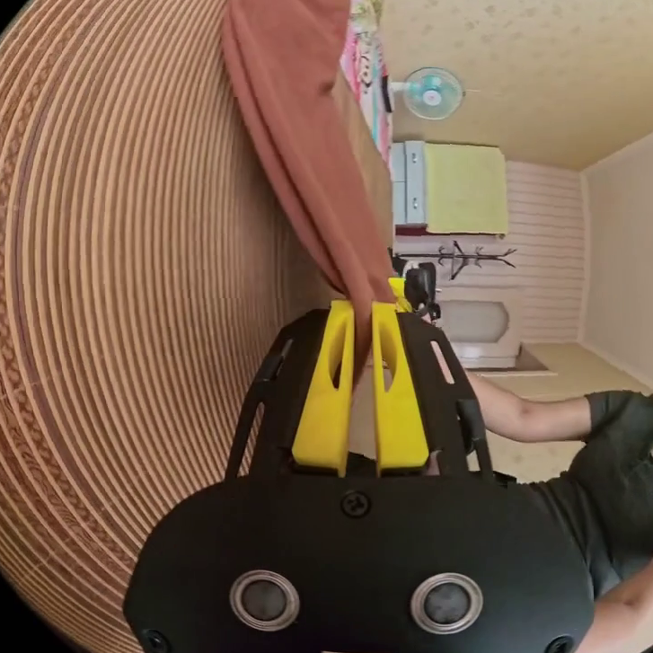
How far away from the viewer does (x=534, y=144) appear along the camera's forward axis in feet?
6.846

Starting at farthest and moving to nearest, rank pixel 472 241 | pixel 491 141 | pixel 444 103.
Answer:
pixel 472 241, pixel 491 141, pixel 444 103

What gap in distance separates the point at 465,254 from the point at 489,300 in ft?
3.116

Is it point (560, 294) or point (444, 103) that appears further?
point (560, 294)

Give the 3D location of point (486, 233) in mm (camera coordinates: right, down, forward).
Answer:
(2288, -1351, 3001)

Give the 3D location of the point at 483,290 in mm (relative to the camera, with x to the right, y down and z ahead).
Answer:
(2599, -578, 3628)

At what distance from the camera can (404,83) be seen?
1.378 metres

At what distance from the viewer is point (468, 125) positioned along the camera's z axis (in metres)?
2.151

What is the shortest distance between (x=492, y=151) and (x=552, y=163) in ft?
4.041

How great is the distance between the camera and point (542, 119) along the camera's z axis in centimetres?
152.3

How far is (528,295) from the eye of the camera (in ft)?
11.205

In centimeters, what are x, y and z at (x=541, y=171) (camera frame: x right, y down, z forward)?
(350.8, -260.1, 266.7)

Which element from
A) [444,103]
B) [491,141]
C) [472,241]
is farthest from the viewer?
[472,241]

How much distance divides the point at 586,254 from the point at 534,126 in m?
2.744

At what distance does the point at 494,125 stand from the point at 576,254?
2854 millimetres

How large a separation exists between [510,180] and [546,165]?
2.595 feet

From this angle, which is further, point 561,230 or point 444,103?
point 561,230

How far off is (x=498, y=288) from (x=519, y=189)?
5.777 feet

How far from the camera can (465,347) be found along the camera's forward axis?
13.059 ft

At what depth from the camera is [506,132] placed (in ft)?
6.784

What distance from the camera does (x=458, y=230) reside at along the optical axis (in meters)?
3.070

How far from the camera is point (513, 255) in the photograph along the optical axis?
3305 mm
